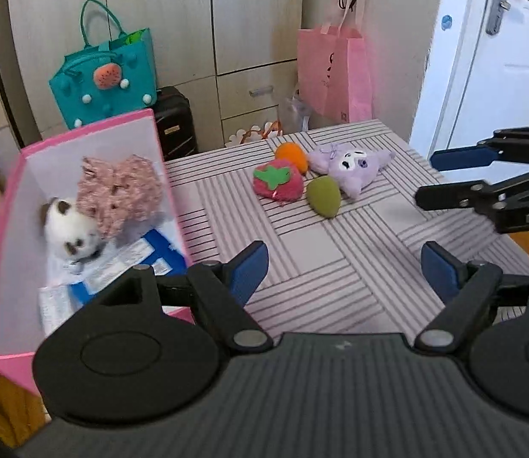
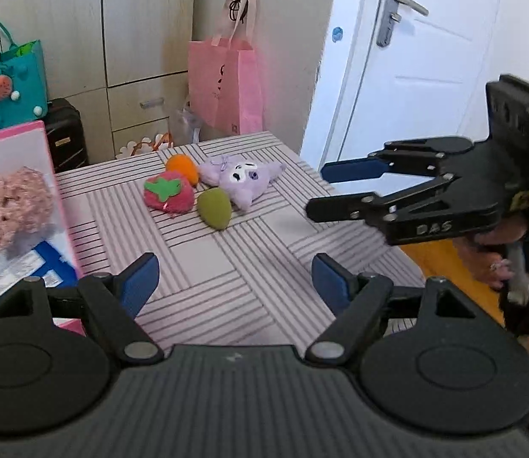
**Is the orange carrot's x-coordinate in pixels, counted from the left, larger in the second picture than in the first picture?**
no

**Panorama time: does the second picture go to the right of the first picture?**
yes

